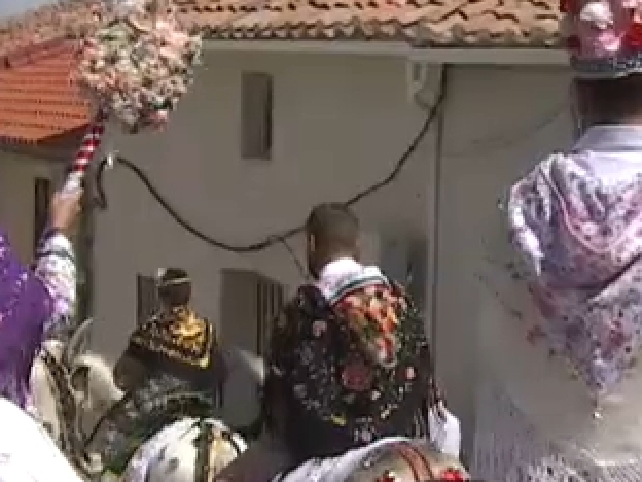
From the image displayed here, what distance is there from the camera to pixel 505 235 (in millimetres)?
4320

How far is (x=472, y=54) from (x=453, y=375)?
8.85 feet

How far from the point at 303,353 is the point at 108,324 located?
1592 centimetres

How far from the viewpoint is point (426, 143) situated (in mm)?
16673

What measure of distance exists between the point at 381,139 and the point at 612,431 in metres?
13.3

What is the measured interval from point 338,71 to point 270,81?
1.49 meters

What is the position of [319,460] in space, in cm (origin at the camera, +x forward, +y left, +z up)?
(669, 0, -72)

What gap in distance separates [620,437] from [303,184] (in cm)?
1470

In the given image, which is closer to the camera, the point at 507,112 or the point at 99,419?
the point at 99,419

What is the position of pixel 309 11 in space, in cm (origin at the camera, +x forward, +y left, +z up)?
(1810, 10, 203)

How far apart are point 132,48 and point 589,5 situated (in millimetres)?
3232

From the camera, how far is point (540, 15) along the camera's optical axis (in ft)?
50.1

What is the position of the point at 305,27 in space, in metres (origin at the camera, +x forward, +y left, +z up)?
(17.50, 0.13, 1.82)

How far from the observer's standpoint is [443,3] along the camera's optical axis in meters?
16.6

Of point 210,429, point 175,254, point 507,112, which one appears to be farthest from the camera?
point 175,254

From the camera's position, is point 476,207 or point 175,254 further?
point 175,254

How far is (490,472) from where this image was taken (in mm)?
4419

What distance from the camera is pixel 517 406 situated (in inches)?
171

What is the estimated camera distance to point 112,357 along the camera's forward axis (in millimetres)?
22371

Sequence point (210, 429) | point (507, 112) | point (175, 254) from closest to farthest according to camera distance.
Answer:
point (210, 429)
point (507, 112)
point (175, 254)

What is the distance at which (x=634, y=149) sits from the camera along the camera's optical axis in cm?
426

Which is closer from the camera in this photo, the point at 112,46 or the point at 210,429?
the point at 112,46

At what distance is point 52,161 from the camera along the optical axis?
2348 cm
